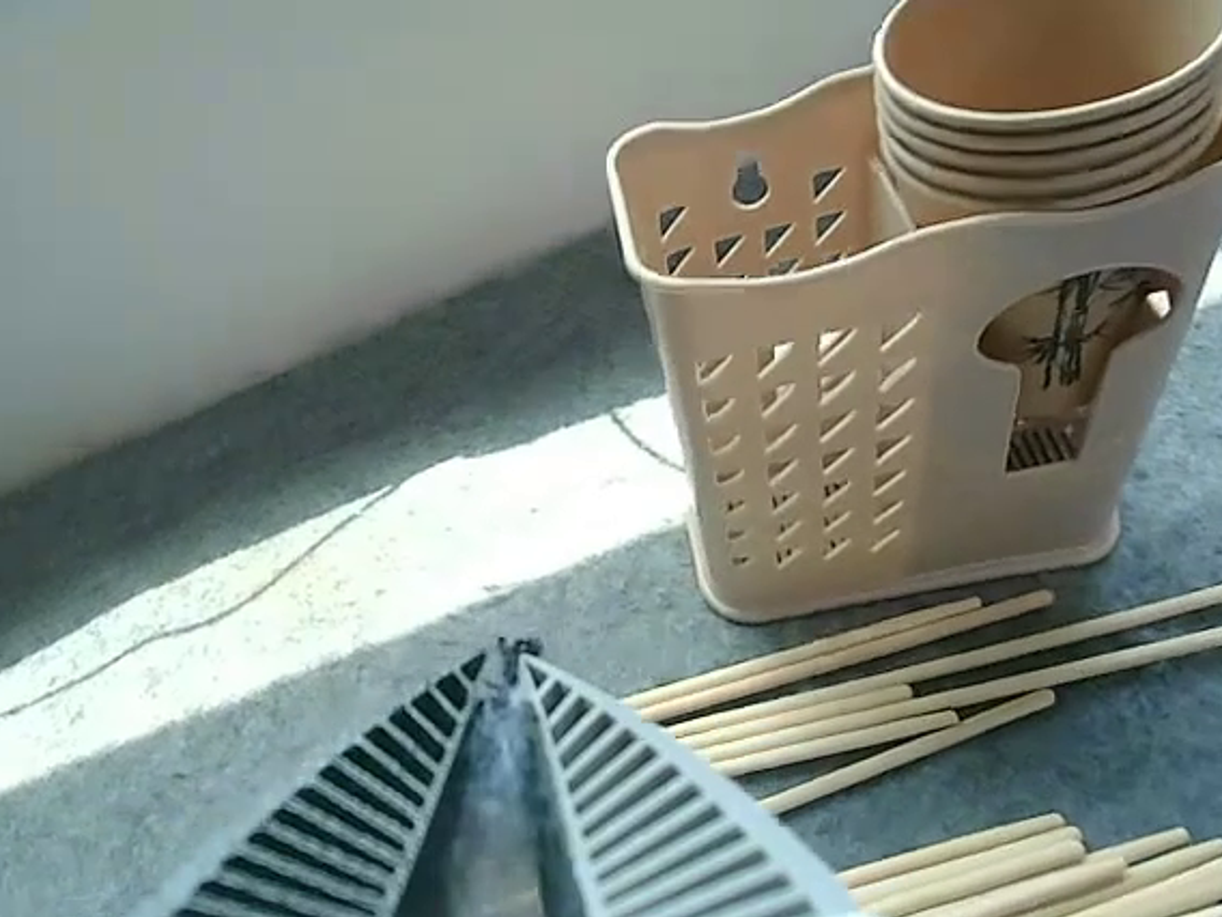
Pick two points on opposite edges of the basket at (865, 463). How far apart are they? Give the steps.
Real size ≈ 13.3 cm
Edges: (665, 371), (1205, 274)
Apparent size = √((1205 − 665)² + (371 − 274)²) = 549 px
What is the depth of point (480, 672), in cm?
13.0
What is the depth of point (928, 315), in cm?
24.3
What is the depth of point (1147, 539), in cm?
33.2
